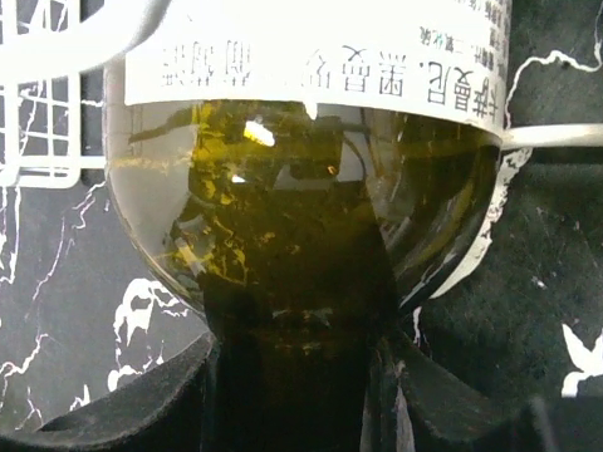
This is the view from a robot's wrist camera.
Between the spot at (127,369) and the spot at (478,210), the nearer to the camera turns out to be the spot at (478,210).
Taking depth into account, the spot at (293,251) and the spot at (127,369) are 6 inches apart.
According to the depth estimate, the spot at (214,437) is 4 inches from the camera.
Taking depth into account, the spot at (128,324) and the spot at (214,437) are 5 inches apart.
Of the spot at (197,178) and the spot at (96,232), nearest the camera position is the spot at (197,178).
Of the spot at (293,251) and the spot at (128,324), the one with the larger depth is the spot at (128,324).
